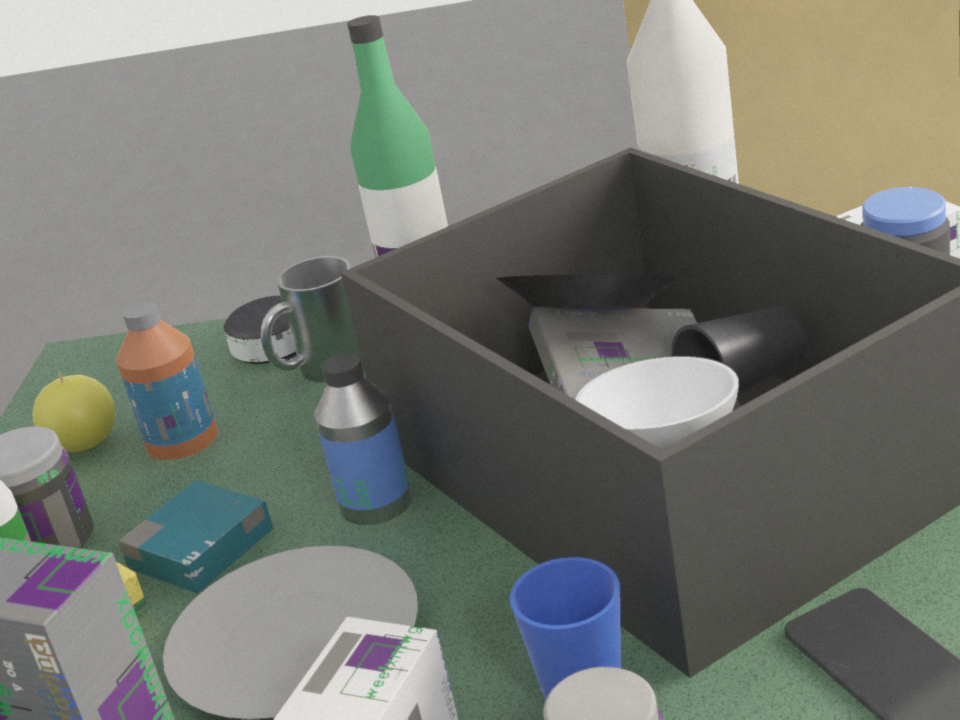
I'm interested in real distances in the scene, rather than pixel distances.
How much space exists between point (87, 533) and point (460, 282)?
37.2cm

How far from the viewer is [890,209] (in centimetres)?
116.1

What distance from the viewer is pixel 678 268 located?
1285mm

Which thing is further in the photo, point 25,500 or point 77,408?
point 77,408

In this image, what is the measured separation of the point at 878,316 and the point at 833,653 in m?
0.285

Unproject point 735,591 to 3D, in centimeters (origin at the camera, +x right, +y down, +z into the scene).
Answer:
(16.5, 14.9, 93.2)

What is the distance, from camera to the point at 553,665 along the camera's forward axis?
885 mm

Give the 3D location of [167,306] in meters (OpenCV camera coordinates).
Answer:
(-0.775, -0.133, 3.589)

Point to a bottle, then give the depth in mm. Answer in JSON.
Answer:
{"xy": [390, 150], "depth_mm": 1334}

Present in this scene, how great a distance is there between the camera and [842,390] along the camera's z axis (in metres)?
0.925

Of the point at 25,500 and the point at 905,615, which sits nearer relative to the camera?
the point at 905,615

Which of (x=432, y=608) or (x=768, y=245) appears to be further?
(x=768, y=245)

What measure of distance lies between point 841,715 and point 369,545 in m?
0.396

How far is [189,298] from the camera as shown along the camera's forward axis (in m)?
3.607

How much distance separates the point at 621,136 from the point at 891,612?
320.3 centimetres

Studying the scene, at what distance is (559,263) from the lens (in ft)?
4.179

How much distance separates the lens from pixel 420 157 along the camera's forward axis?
4.429 ft

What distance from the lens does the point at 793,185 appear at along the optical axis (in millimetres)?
2667

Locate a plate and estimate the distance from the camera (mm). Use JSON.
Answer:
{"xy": [277, 625], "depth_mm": 1051}
